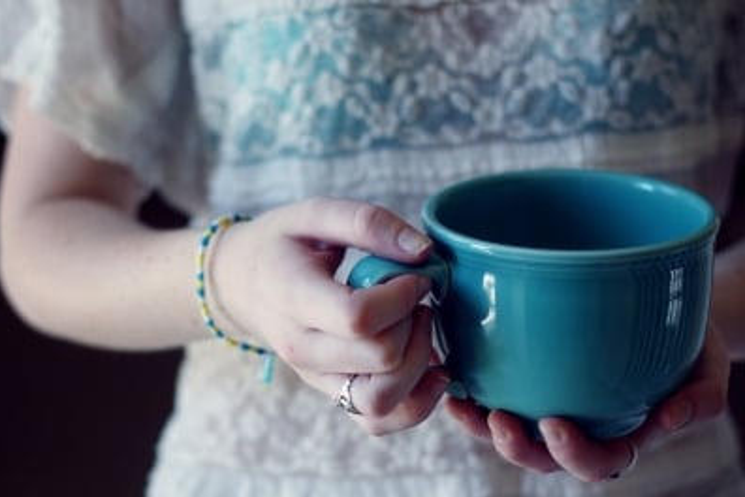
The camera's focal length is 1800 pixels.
the beaded bracelet at (206, 304) or the teal mug at (567, 290) larger:
teal mug
width (the teal mug at (567, 290)) (centimetres):
9.2
the teal mug at (567, 290) range from camera (centimetres):
65.4
the mug rim at (572, 255) distance from viewpoint (centimetres):
64.7
the mug rim at (572, 255) length estimate (centimetres):
11.0
distance from camera to the beaded bracelet at (206, 304) (centimetres):
77.1
